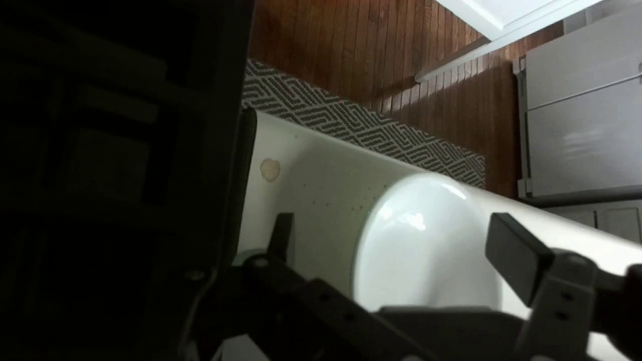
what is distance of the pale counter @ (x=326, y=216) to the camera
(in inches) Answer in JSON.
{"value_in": 9.0}
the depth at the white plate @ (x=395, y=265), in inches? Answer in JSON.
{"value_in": 10.1}
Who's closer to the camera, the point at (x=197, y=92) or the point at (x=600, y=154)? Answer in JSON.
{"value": "point at (x=197, y=92)"}
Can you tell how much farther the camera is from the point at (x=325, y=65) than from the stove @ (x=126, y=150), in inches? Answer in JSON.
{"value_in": 52.7}
